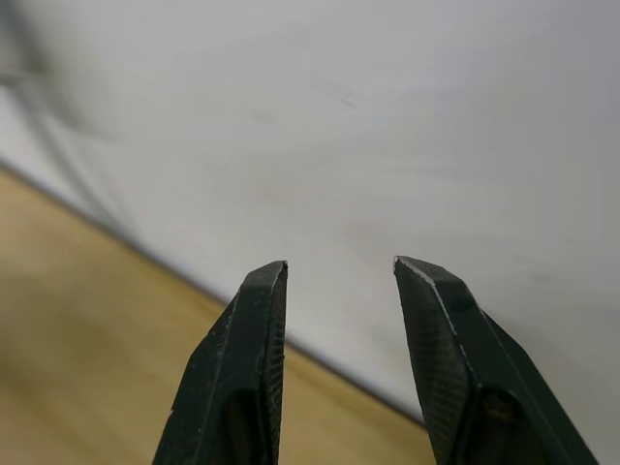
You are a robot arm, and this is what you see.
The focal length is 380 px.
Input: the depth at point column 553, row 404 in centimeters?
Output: 6.1
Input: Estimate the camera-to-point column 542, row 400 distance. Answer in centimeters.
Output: 6.1
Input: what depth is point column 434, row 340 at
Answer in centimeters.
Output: 7.3
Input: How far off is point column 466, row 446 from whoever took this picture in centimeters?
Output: 6.5
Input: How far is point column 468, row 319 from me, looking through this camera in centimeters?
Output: 6.9
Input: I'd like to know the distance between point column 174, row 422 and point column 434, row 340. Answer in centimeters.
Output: 4.8
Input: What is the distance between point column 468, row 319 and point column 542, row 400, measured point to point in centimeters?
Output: 1.7
